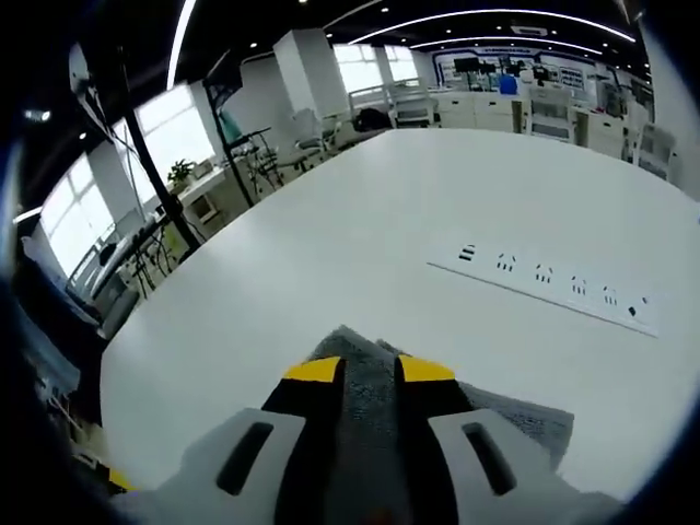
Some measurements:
Depth reading at the table near (328,241)?
A: 30cm
B: 44cm
C: 21cm
D: 15cm
A
Depth reading at the white power strip near (547,287)?
A: 8cm
B: 16cm
C: 11cm
B
Depth reading at the grey towel near (514,410)?
A: 5cm
B: 10cm
C: 20cm
B
Depth reading at the spot at pixel (225,137)?
A: 419cm
B: 232cm
C: 757cm
D: 128cm
D
Depth reading at the spot at pixel (256,213)?
A: 47cm
B: 86cm
A
Depth reading at the spot at pixel (479,138)?
A: 24cm
B: 51cm
C: 11cm
B
